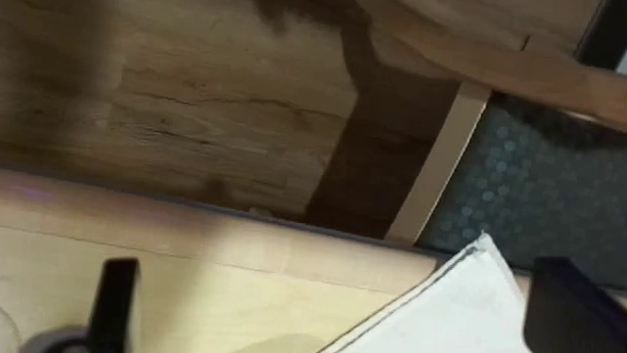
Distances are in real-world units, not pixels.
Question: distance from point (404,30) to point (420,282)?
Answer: 26.0 in.

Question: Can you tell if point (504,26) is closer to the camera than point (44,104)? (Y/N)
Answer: N.

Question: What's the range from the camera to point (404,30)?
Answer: 45.5 in.

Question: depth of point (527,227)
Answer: 41.8 in.

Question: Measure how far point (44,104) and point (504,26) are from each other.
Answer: 36.6 in.

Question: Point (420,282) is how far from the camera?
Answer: 22.5 in.

